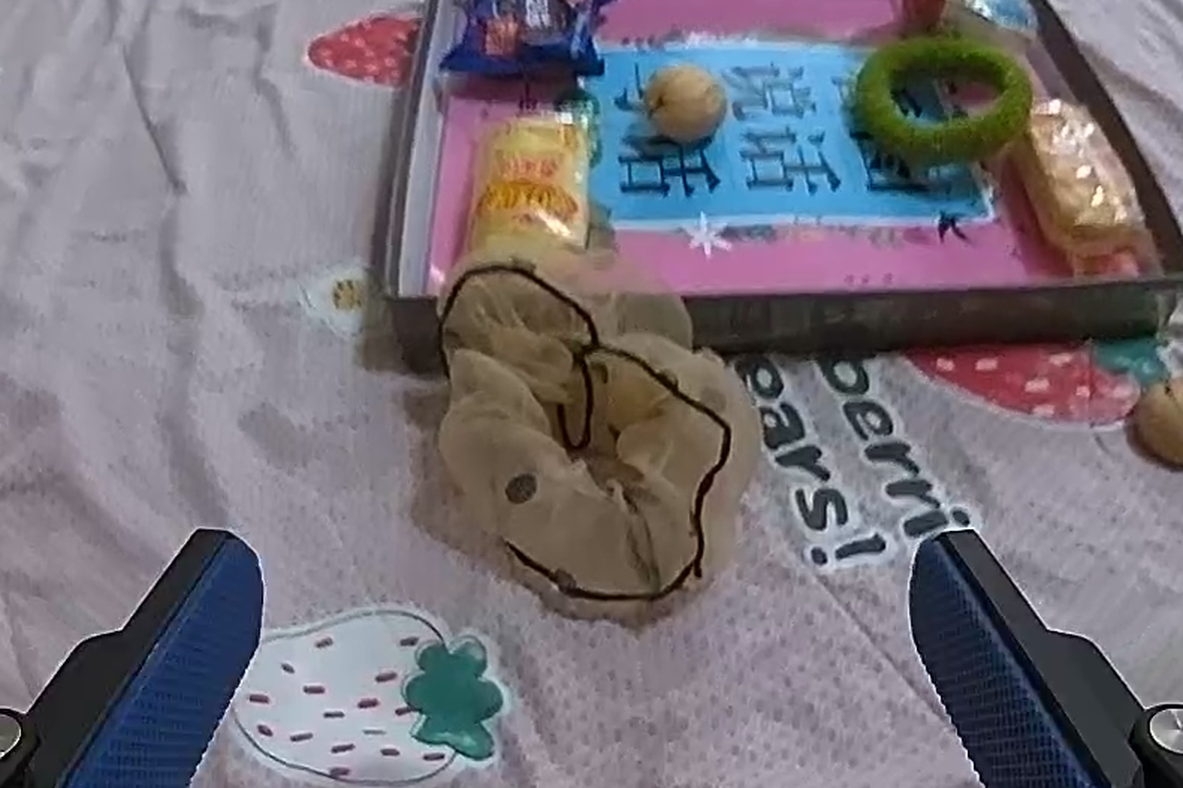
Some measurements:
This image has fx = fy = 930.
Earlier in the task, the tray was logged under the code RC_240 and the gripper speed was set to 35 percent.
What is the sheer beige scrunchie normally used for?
Tying back hair.
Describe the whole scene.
A sheer beige scrunchie with dark edging lies on pale fabric printed with strawberries, against the edge of a shallow tray. The tray has a pink and blue base with Chinese characters and holds wrapped packets, a round tan object and a fuzzy green ring. Two blue and black gripper fingers reach in from the lower corners.
What's the minimum gripper opening that fits around the beige scrunchie near (594, 446)?
~9.2 centimeters
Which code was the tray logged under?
The tray was logged under the code RC_240.
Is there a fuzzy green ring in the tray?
Yes, a fuzzy green ring is in the tray.
